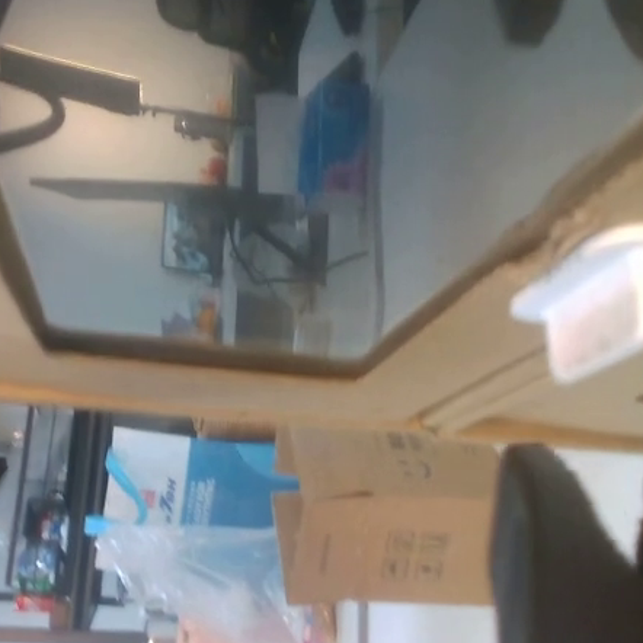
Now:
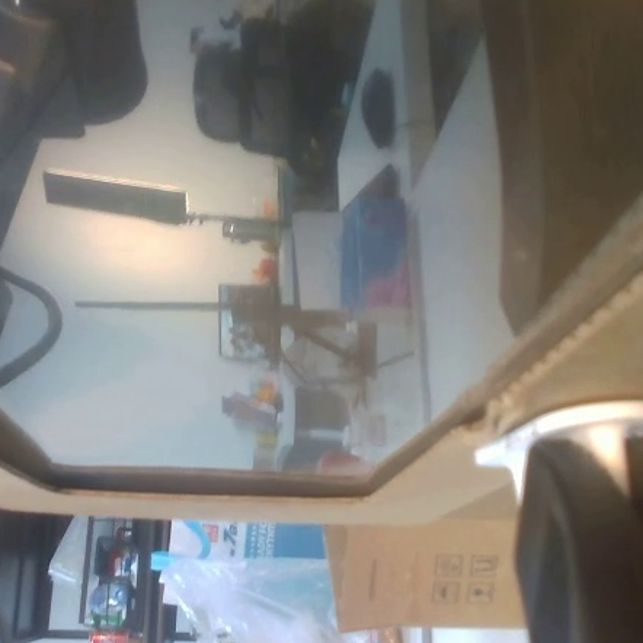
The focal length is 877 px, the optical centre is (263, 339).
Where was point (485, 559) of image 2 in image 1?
[436, 536]
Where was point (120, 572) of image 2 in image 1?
[47, 535]
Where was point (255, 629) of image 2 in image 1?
[189, 596]
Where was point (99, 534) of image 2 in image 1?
[29, 495]
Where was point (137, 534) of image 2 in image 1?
[69, 496]
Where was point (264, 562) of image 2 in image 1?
[200, 530]
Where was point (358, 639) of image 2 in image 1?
[293, 609]
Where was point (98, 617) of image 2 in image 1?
[24, 580]
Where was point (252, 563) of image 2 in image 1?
[189, 531]
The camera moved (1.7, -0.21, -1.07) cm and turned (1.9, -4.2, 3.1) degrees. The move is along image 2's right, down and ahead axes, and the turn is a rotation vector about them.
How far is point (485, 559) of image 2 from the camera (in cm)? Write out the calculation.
Same point in image 1: (436, 536)
Lens distortion: small
Corrected for the turn = (436, 536) rotated by (-1.9, 4.2, -3.1) degrees = (517, 559)
Shift in x = 517 - 485 = 32 px
Pixels from centre = 517 - 263 = 254 px
Depth = (focal length * move right - pixels from centre * move ahead) / shift = (877 * 1.7 - 254 * (-1.07)) / 32 = (1490.9 - (-271.78)) / 32 = 1762.68 / 32 = 55.1 cm
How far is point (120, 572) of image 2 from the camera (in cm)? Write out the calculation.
Same point in image 1: (47, 535)
Lens distortion: small
Corrected for the turn = (47, 535) rotated by (-1.9, 4.2, -3.1) degrees = (124, 572)
Shift in x = 124 - 120 = 4 px, too small to triangulate
Depth: about 191.7 cm
